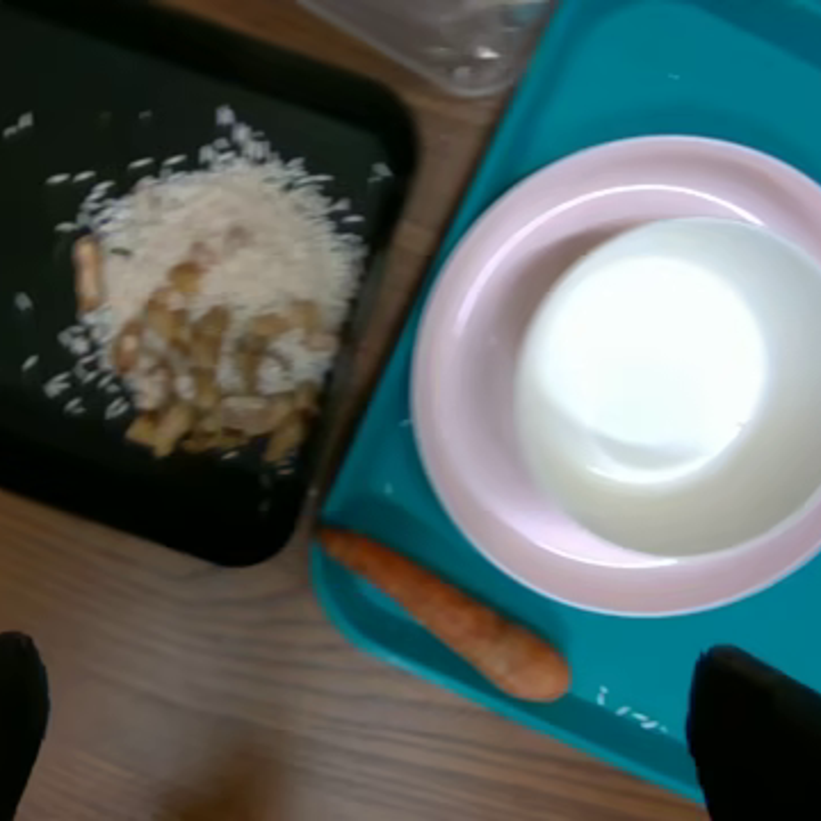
If I draw an arrow from the carrot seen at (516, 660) to the gripper, does it point left or right?
Answer: left
If a wipe transition reveals the image starting from the left edge, is the gripper revealed before or after the carrot?
Answer: before
